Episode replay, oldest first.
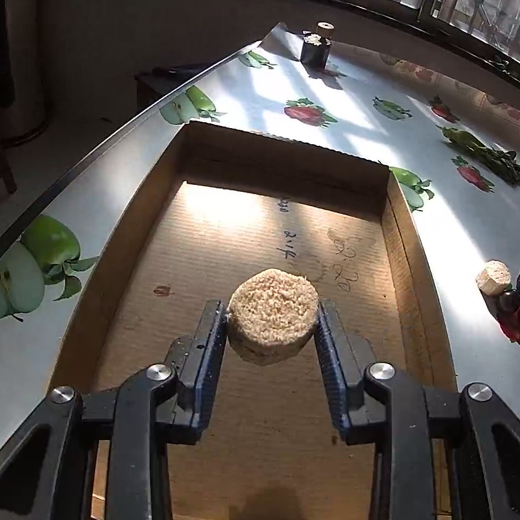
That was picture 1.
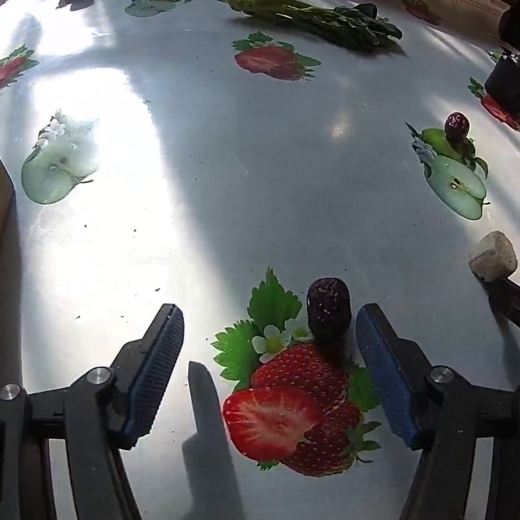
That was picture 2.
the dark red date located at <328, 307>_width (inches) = 0.7
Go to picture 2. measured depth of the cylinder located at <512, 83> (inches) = 11.0
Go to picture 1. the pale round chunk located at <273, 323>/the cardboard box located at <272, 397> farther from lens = cardboard box
